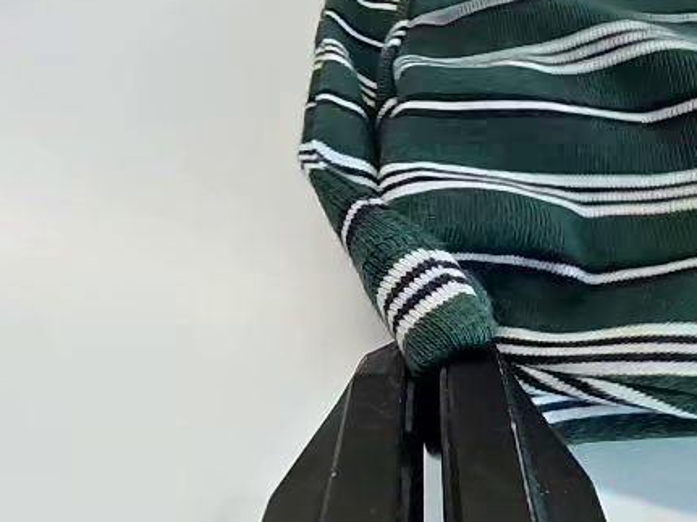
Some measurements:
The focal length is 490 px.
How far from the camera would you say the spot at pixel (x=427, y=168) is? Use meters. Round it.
0.11 m
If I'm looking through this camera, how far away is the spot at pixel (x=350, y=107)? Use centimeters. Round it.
13 cm
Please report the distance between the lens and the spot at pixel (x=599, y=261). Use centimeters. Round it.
10 cm
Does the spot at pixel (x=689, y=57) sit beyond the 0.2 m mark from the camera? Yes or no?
no
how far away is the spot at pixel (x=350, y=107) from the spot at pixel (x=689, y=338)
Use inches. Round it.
4 in
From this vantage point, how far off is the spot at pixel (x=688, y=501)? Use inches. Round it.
4 in
